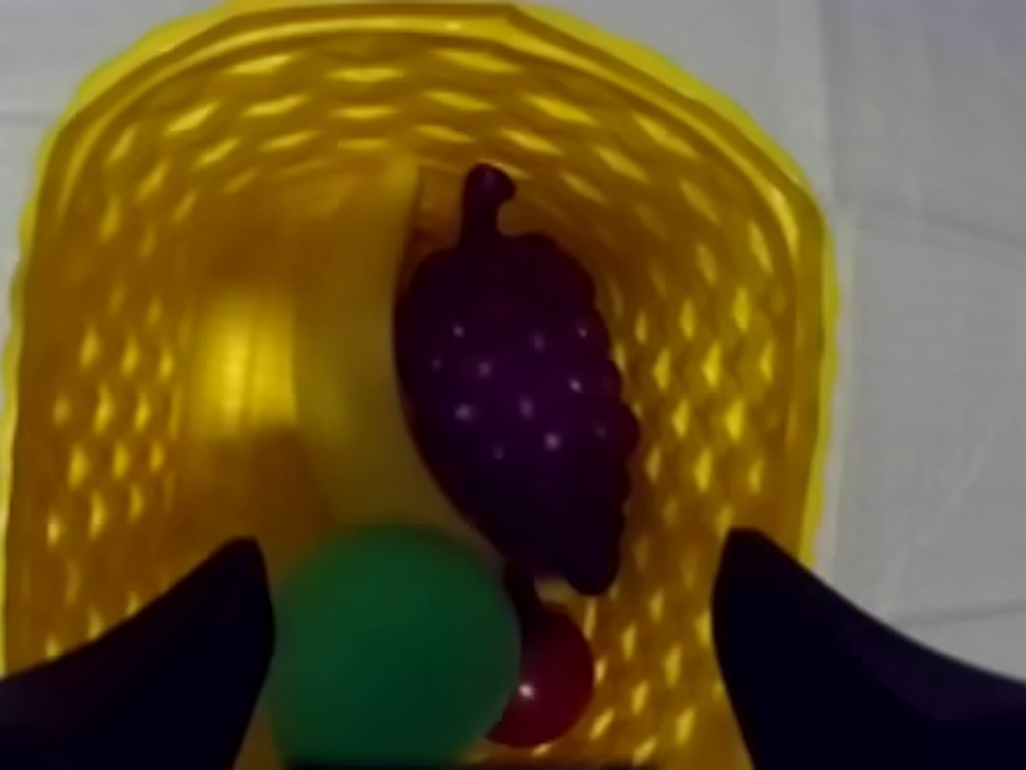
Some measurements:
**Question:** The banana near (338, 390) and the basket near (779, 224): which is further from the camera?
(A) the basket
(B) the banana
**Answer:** B

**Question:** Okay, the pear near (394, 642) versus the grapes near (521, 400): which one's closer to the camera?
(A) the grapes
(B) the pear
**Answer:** B

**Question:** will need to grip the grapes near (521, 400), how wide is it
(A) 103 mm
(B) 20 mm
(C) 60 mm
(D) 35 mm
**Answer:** C

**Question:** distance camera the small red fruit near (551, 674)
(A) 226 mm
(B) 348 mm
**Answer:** A

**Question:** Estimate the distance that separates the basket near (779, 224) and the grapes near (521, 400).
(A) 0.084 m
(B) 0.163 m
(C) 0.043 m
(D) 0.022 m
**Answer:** A

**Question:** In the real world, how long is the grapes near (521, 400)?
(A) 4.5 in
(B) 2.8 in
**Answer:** A

